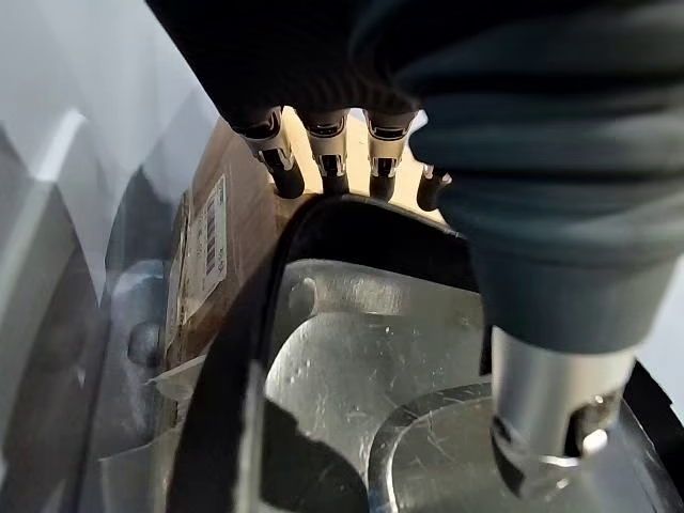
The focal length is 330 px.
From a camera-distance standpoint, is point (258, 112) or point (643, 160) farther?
point (258, 112)

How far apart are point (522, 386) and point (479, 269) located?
25mm

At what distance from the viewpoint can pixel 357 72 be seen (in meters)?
0.068

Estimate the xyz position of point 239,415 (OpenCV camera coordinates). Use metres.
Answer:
(-0.027, 0.034, 0.083)

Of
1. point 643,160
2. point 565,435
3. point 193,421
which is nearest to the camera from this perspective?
point 643,160

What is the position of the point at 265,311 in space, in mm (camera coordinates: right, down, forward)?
(-25, 11, 98)

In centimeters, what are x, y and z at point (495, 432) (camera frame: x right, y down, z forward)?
(3.4, 3.6, 7.8)

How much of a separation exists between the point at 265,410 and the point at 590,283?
10.7 cm

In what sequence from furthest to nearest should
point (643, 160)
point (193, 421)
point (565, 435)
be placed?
point (193, 421) > point (565, 435) > point (643, 160)

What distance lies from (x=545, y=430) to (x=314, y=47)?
0.088m

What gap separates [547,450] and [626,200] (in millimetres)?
52

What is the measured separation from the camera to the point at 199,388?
3.89 inches

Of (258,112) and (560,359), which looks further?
(258,112)

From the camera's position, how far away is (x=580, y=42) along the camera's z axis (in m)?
0.039

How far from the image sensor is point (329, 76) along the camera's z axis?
2.82 inches

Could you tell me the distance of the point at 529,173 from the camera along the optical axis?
0.164 feet

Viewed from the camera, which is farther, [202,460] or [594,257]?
[202,460]

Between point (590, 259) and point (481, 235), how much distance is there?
0.016m

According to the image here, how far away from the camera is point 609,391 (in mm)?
62

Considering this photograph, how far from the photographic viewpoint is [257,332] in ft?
0.307

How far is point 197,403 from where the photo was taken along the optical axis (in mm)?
96

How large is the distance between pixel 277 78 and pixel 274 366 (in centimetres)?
9.7

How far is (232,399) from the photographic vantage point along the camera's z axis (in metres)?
0.087
